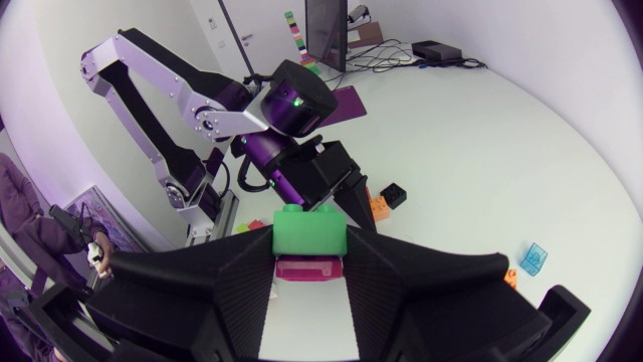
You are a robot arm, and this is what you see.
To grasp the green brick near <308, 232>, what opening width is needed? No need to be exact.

0.02 m.

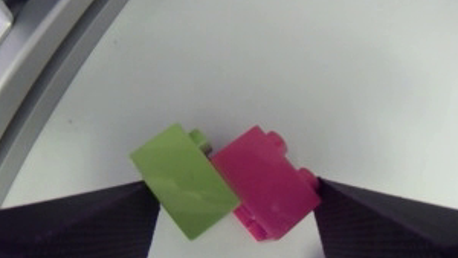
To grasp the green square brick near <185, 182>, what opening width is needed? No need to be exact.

0.02 m.

